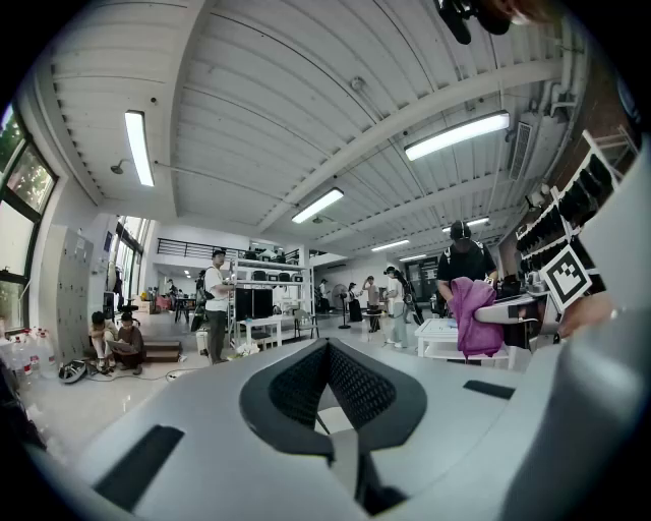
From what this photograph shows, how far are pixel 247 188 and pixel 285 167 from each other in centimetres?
81.8

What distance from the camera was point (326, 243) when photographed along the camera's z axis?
16.209 feet

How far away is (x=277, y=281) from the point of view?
3.399m

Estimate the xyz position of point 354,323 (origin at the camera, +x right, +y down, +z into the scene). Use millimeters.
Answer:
(1043, 2142, 5194)

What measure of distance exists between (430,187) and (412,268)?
13.673 feet

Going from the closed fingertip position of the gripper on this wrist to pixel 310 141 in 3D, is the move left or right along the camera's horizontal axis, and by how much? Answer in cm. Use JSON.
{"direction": "left", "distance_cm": 18.0}

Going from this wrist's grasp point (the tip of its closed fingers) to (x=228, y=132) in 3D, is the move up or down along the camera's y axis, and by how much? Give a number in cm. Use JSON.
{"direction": "up", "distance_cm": 152.7}

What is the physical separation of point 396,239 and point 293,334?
433.9 centimetres

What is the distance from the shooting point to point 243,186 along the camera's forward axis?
222.8 cm

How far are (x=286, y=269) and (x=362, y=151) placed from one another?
320.2 cm

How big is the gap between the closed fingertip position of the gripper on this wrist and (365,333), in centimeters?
435.2

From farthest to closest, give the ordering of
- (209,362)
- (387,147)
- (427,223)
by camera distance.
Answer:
1. (427,223)
2. (209,362)
3. (387,147)

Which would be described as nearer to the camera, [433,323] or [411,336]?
[433,323]

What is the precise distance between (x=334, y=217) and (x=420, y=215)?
2167 mm

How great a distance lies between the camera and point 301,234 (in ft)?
14.639

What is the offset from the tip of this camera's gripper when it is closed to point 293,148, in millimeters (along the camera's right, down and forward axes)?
(-401, -1485, 1528)

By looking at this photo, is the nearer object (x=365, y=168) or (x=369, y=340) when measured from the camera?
(x=365, y=168)

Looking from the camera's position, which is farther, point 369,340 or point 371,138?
point 369,340

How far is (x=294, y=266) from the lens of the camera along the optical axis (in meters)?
3.697

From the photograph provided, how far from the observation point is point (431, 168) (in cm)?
192.4

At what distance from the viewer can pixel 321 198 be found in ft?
7.195

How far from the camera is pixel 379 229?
13.743 feet

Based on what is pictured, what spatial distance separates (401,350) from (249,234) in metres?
4.192

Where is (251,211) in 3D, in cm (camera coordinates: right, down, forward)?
(-155.4, -109.7, 299.7)

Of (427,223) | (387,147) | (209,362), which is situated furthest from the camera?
(427,223)

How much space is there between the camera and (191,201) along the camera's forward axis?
2336mm

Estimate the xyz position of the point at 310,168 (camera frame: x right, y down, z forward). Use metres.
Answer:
(-0.206, -1.365, 2.015)
